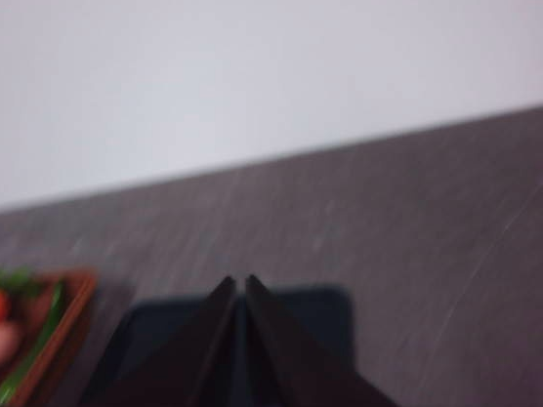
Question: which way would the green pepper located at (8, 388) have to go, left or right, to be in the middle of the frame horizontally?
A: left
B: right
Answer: B

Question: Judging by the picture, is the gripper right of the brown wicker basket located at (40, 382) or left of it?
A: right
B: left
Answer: A

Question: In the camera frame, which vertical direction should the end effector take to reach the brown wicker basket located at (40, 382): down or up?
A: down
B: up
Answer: A

